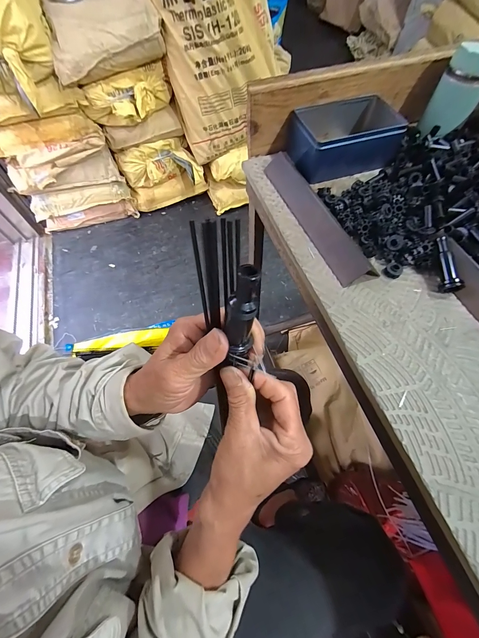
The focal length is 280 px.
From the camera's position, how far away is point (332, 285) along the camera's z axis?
338 mm

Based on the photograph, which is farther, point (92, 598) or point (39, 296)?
point (39, 296)

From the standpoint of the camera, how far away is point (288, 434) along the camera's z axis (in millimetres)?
194

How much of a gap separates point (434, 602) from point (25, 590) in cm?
65.5

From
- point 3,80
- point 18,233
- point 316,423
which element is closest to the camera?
point 316,423

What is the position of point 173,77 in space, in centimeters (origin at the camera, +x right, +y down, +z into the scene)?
(-27.5, -100.4, 115.9)

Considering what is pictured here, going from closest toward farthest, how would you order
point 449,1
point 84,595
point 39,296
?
point 84,595
point 39,296
point 449,1

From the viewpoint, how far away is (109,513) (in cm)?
23.3

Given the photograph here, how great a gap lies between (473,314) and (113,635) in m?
0.427

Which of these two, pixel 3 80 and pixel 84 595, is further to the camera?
pixel 3 80

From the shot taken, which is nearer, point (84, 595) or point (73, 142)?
point (84, 595)

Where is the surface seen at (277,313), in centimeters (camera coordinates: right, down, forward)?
(16.7, -2.3, 123.1)

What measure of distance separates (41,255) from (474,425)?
73.88 inches

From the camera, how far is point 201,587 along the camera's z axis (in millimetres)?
196

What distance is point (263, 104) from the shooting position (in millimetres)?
396

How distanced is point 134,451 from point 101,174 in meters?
1.418

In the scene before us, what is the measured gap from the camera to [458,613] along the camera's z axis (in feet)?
1.515

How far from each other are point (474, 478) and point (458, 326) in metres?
0.154

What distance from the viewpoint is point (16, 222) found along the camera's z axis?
57.01 inches

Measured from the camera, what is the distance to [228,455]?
0.627 feet

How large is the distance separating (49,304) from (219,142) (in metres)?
1.112

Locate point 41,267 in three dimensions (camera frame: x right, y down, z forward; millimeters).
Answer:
(-1050, -272, 1477)

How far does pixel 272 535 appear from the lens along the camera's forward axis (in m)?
0.412
